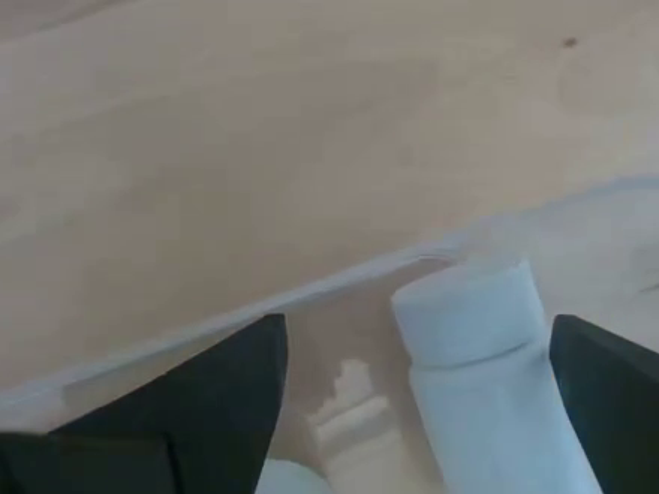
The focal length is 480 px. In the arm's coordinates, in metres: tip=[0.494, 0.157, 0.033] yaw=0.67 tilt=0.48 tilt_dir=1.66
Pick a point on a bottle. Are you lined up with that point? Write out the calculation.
Bottle: at (523, 488)
Where the gripper would land: (367, 329)
Offset right in the picture ≈ 0.031 m
Offset up in the picture ≈ -0.037 m
Picture right, in the arm's axes = (cos(yaw), sin(yaw)) = (cos(0.67), sin(0.67)) = (0.784, 0.621)
Picture up, in the arm's axes = (-sin(yaw), cos(yaw)) = (-0.621, 0.784)
Move = offset right × picture right + offset up × picture up = 0.031 × (0.784, 0.621) + (-0.037) × (-0.621, 0.784) = (0.047, -0.010) m
Goal = tip + move = (0.494, 0.157) + (0.047, -0.010) = (0.541, 0.147) m
Length of the move = √(0.047² + (-0.010)²) = 0.048 m
Lined up (within 0.02 m)? 0.048 ≥ 0.02, so no
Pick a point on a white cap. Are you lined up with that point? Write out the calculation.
White cap: at (469, 312)
Where the gripper would land: (367, 329)
Offset right in the picture ≈ 0.015 m
Offset up in the picture ≈ 0.007 m
Picture right, in the arm's axes = (cos(yaw), sin(yaw)) = (cos(0.67), sin(0.67)) = (0.784, 0.621)
Picture up, in the arm's axes = (-sin(yaw), cos(yaw)) = (-0.621, 0.784)
Move = offset right × picture right + offset up × picture up = 0.015 × (0.784, 0.621) + 0.007 × (-0.621, 0.784) = (0.007, 0.015) m
Goal = tip + move = (0.494, 0.157) + (0.007, 0.015) = (0.501, 0.172) m
Length of the move = √(0.007² + 0.015²) = 0.017 m
Lined up (within 0.02 m)? 0.017 < 0.02, so yes
